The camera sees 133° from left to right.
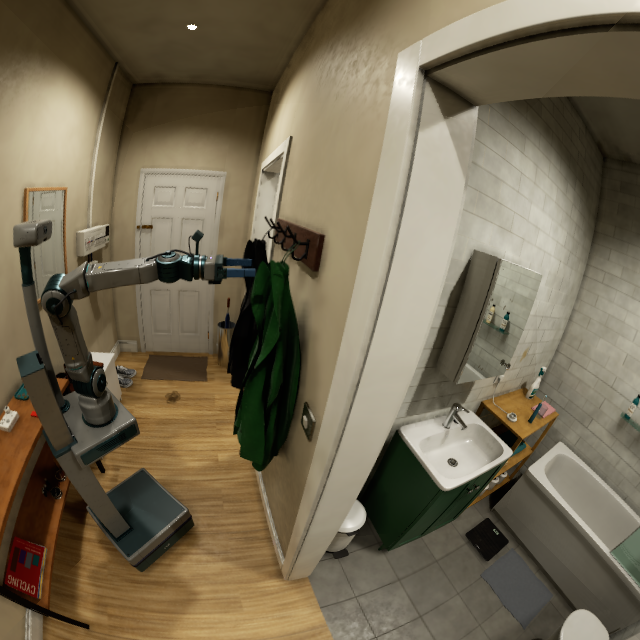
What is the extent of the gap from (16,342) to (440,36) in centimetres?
203.2

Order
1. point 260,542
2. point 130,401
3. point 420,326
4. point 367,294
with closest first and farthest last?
point 367,294
point 420,326
point 260,542
point 130,401

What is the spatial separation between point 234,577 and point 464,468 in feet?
4.648

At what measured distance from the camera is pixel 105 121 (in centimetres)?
141.1

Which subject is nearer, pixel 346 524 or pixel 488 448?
pixel 346 524

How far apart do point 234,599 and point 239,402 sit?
46.77 inches

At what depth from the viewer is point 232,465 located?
5.838ft

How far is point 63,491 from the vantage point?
79.6cm

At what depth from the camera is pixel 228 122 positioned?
2.143m

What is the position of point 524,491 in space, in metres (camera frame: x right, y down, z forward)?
(1.468, 1.231, 1.328)

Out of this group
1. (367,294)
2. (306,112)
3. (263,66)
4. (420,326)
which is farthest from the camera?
(263,66)

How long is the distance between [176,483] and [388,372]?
180.5cm

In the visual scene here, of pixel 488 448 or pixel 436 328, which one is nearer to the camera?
pixel 436 328

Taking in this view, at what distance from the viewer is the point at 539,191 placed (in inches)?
39.58

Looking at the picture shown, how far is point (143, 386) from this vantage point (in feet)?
7.525

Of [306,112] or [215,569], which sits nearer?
[306,112]

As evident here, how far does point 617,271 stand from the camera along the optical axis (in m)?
1.227

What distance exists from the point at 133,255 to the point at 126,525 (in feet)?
8.082

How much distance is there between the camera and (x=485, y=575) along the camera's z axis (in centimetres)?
103.4

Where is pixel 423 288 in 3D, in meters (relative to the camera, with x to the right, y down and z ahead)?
(0.182, -0.055, 0.460)

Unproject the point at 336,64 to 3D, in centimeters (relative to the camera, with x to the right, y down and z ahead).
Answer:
(5.4, -83.7, 63.2)

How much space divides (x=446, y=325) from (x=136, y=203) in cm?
286.4

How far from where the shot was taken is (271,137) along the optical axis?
1756 millimetres
